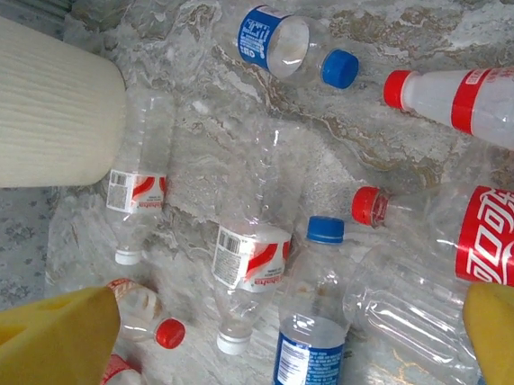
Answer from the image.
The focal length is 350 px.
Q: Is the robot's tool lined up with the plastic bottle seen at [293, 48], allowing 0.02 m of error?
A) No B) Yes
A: A) No
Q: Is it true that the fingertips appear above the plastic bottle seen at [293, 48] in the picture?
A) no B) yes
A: A) no
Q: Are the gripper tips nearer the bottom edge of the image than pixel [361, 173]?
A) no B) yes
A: B) yes
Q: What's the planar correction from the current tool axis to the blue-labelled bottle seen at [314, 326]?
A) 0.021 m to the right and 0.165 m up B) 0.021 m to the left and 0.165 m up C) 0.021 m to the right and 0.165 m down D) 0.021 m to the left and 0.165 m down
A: C) 0.021 m to the right and 0.165 m down
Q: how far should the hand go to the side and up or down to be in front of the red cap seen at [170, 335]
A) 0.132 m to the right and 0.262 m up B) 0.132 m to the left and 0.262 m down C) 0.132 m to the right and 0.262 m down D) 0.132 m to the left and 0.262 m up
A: B) 0.132 m to the left and 0.262 m down
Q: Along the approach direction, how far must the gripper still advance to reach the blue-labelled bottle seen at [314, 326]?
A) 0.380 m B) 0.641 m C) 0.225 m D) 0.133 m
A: D) 0.133 m
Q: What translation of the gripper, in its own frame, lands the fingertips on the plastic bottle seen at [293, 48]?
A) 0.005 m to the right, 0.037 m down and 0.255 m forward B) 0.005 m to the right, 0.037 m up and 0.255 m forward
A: B) 0.005 m to the right, 0.037 m up and 0.255 m forward
